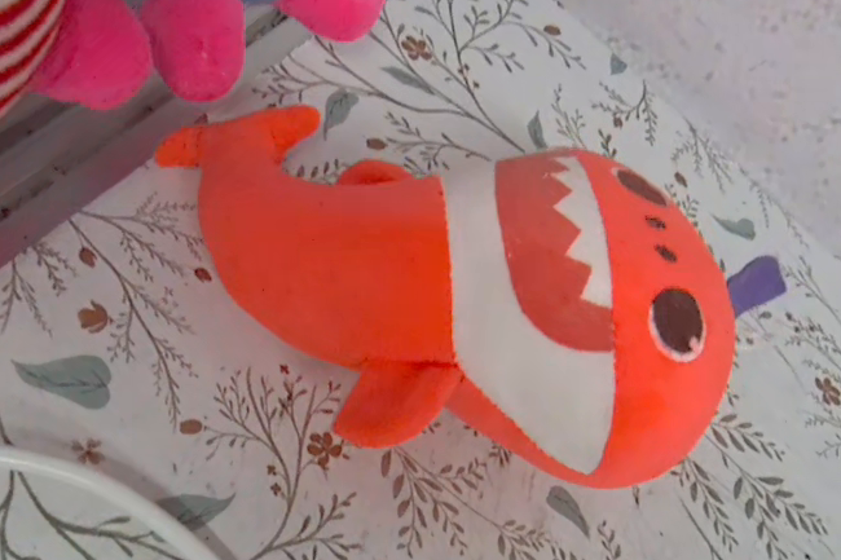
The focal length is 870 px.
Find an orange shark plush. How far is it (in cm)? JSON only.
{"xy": [523, 296], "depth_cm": 27.0}
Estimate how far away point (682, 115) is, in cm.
46.1
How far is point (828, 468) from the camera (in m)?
0.395
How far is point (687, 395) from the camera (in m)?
0.271
